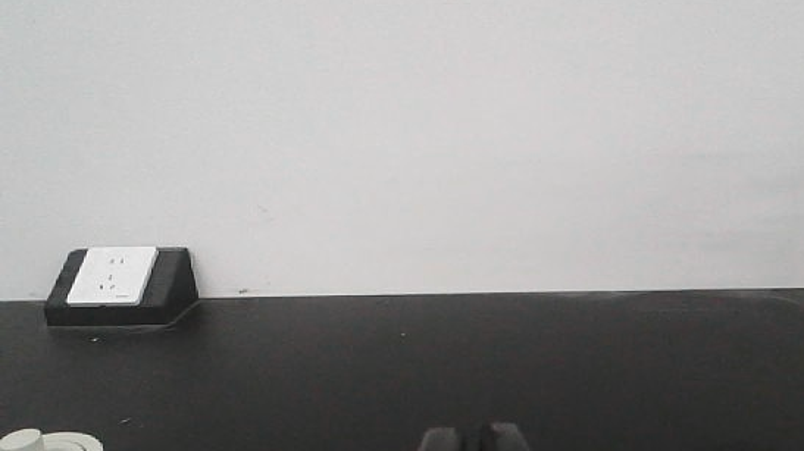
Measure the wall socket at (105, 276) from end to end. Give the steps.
Physical span ≈ 8.9 cm
Edges: (75, 276), (149, 276)
Span in pixels = 149 - 75 = 74 px
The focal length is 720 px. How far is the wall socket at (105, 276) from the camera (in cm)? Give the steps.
Distance = focal length * physical span / span in pixels = 720 * 8.9 / 74 = 86.6 cm
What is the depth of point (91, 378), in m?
0.728
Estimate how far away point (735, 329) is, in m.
0.797
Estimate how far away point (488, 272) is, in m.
0.918
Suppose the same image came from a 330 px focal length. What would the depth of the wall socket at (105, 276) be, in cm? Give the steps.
Distance = focal length * physical span / span in pixels = 330 * 8.9 / 74 = 39.7 cm
